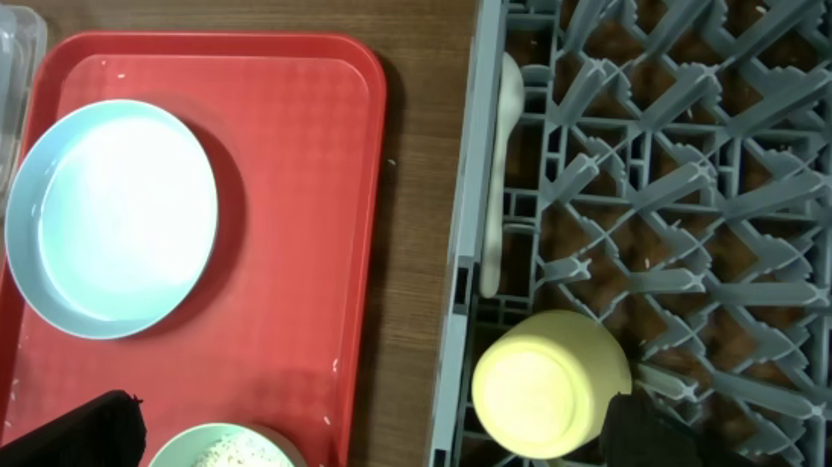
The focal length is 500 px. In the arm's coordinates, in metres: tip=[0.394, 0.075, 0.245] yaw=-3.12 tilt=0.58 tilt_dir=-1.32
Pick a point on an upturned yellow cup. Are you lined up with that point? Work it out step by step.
Upturned yellow cup: at (549, 387)
Where the gripper would land: (423, 334)
Error right in the image ≈ 0.063 m
Error up in the image ≈ -0.016 m
Image right, in the arm's axes = (cos(yaw), sin(yaw)) = (cos(-3.12), sin(-3.12)) = (-1.000, -0.022)
Image up, in the arm's axes = (-sin(yaw), cos(yaw)) = (0.022, -1.000)
Move = error right × image right + error up × image up = 0.063 × (-1.000, -0.022) + (-0.016) × (0.022, -1.000) = (-0.063, 0.015) m
Goal = tip + move = (0.394, 0.075) + (-0.063, 0.015) = (0.331, 0.090) m
Distance to move = √((-0.063)² + 0.015²) = 0.065 m
Lined up (within 0.02 m)? 0.065 ≥ 0.02, so no
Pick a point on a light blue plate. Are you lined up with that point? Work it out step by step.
Light blue plate: at (113, 215)
Where the gripper would land: (423, 334)
Error right in the image ≈ -0.245 m
Error up in the image ≈ 0.088 m
Image right, in the arm's axes = (cos(yaw), sin(yaw)) = (cos(-3.12), sin(-3.12)) = (-1.000, -0.022)
Image up, in the arm's axes = (-sin(yaw), cos(yaw)) = (0.022, -1.000)
Move = error right × image right + error up × image up = -0.245 × (-1.000, -0.022) + 0.088 × (0.022, -1.000) = (0.247, -0.083) m
Goal = tip + move = (0.394, 0.075) + (0.247, -0.083) = (0.641, -0.008) m
Distance to move = √(0.247² + (-0.083)²) = 0.261 m
Lined up (within 0.02 m)? 0.261 ≥ 0.02, so no
